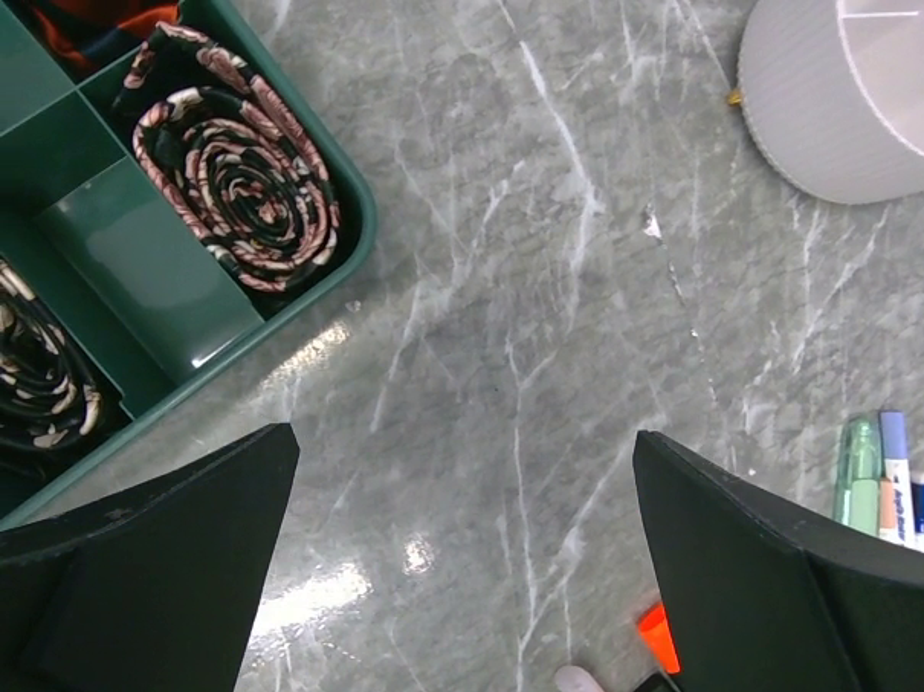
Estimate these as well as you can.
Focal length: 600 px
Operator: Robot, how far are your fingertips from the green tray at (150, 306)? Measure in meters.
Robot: 0.218 m.
